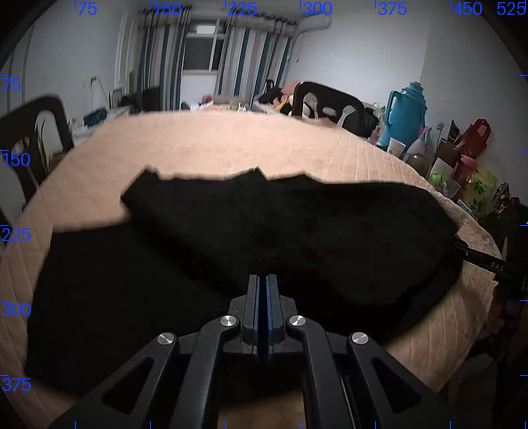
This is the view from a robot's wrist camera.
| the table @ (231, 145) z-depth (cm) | 34 |
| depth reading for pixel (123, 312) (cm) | 11 |
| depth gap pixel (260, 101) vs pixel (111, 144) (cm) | 273 |
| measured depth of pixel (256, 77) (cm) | 336 |
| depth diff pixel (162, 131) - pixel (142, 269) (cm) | 23 |
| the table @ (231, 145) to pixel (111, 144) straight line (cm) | 25 |
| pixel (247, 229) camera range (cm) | 18 |
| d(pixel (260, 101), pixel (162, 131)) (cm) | 330 |
